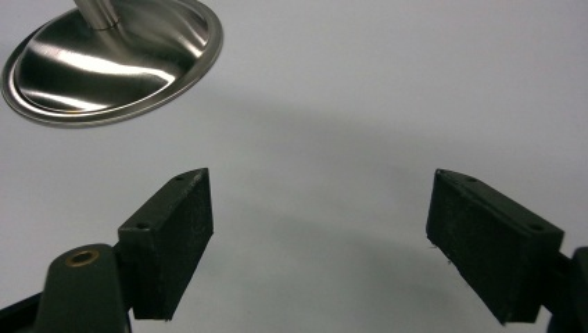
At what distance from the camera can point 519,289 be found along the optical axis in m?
0.063

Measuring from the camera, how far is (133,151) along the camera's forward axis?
157 millimetres

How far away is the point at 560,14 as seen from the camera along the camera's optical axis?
0.694 ft

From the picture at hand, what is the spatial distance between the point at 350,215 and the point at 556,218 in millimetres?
88

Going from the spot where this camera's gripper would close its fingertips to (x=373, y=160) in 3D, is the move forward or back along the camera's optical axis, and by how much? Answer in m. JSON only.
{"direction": "forward", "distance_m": 0.036}

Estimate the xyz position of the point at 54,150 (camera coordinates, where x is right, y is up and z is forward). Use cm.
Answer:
(-12.7, 0.8, 15.9)

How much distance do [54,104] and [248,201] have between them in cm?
13.3

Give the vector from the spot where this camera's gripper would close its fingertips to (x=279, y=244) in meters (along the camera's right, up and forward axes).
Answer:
(-0.015, -0.026, 0.014)

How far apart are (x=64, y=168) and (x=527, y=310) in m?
0.190

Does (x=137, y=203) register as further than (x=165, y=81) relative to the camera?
No

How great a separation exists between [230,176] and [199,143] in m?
0.029

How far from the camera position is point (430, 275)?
0.118 meters

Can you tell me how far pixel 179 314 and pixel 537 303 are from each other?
0.110 m

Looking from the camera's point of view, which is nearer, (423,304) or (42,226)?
(423,304)

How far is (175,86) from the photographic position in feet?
0.593

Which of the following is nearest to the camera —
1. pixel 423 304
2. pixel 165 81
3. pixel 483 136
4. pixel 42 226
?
pixel 423 304

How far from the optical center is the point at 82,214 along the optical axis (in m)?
0.137

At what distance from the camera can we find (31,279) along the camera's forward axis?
0.121 meters

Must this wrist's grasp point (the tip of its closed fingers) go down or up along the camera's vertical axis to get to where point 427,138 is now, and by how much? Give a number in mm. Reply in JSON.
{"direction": "up", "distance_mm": 21}

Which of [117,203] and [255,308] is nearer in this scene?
[255,308]

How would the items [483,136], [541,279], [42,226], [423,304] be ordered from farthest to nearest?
[483,136]
[42,226]
[423,304]
[541,279]

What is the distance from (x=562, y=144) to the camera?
5.92 inches

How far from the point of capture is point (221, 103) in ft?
0.572

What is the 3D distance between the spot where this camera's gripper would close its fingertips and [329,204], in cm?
2.7

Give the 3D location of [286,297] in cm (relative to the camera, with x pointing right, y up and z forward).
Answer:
(-0.3, -5.0, 11.5)

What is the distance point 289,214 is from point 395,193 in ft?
0.164

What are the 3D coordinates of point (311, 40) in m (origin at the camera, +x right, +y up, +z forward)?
(0.012, 0.085, 0.204)
